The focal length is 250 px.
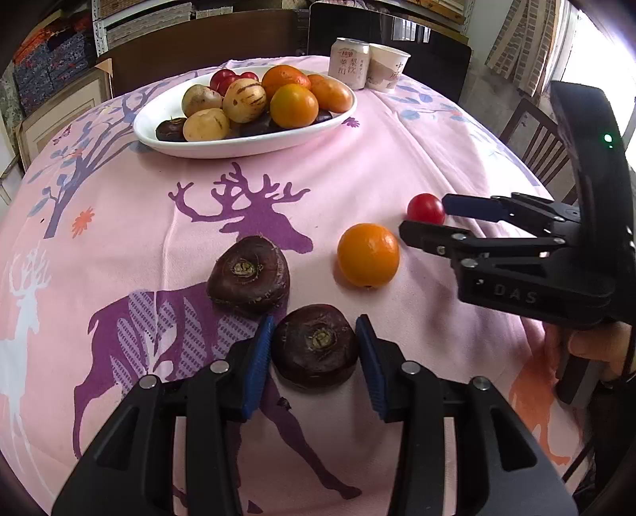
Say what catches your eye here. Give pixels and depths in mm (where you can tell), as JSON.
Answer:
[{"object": "plate", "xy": [246, 145], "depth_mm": 163}, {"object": "dark water chestnut", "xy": [315, 345]}]

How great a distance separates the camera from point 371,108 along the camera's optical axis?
28.7cm

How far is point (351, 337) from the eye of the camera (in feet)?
0.355

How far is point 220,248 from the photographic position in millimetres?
147

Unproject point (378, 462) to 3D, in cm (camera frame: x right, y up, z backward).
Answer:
(3.3, -10.4, -9.1)

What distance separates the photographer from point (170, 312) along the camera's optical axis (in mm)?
122

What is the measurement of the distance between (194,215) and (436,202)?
0.573 feet

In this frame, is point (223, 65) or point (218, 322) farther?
point (223, 65)

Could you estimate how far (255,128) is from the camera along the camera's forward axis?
0.177 m

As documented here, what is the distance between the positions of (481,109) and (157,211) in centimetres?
171.2

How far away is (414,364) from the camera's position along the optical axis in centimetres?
7.7

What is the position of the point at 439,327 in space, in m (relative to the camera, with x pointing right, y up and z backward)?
(0.078, -0.041, -0.133)

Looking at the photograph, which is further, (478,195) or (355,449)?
(478,195)

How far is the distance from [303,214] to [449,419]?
0.535 ft

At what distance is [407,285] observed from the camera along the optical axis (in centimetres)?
14.7

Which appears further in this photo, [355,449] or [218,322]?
[218,322]

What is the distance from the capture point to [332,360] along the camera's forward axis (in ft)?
0.329

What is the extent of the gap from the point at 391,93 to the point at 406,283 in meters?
0.372
